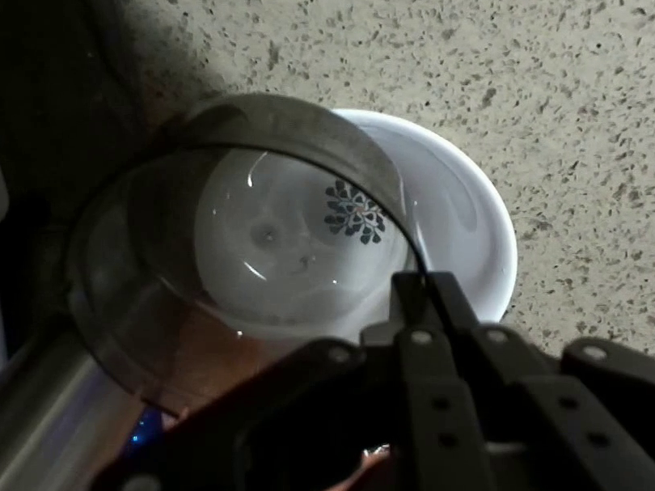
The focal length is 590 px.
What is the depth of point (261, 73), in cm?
30.1
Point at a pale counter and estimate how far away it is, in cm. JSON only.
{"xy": [641, 75], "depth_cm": 27.2}
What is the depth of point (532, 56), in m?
0.276
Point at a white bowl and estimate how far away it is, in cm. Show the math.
Pixel: (471, 221)
Edges: (394, 116), (509, 302)
Size in the image = √((509 − 394)² + (302 − 116)²) = 219 px
Actual size ≈ 9.7 cm
Distance from the camera = focal length × actual size / size in the image = 590 × 9.7 / 219 = 26.1 cm
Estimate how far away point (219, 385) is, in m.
0.210
